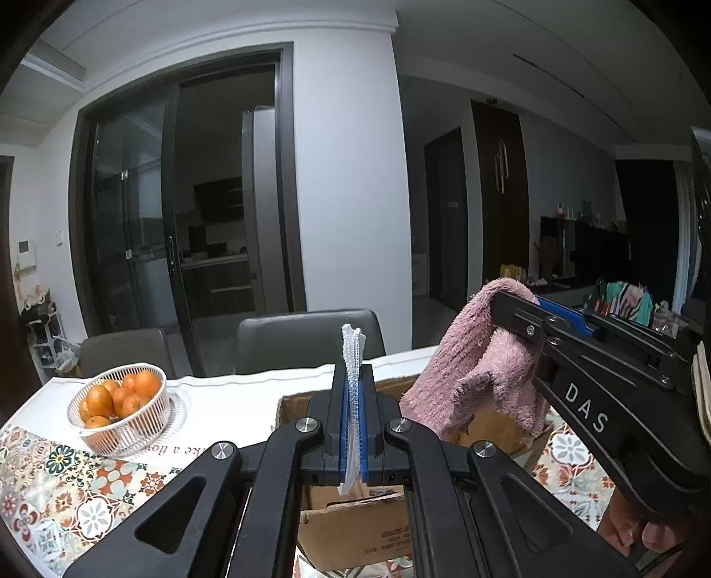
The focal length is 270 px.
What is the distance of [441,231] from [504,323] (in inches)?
132.77

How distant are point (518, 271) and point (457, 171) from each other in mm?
1273

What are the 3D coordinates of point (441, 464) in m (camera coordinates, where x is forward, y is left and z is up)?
(0.061, -0.024, -0.043)

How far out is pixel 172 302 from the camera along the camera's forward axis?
1.380 meters

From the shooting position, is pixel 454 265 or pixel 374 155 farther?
pixel 454 265

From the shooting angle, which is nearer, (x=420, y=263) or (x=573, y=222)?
(x=573, y=222)

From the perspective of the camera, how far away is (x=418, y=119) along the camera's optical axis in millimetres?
2810

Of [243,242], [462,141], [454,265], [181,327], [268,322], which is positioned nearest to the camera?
[268,322]

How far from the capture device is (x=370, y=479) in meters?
0.067

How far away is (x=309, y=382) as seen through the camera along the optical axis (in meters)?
0.559

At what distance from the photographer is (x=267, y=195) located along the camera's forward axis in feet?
4.465

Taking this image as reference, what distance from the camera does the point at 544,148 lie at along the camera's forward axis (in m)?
2.187

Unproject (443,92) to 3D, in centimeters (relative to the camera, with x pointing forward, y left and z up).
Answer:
(190.7, -85.7, 197.7)

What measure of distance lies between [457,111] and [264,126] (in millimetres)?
2114

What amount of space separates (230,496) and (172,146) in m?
1.721

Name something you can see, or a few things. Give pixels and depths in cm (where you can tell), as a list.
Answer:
- open cardboard box (346, 529): 14.5 cm
- patterned tablecloth (67, 489)
- pink towel (470, 374)
- thin white cloth (351, 356)

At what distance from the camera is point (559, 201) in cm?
237.2

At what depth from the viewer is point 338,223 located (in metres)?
1.336
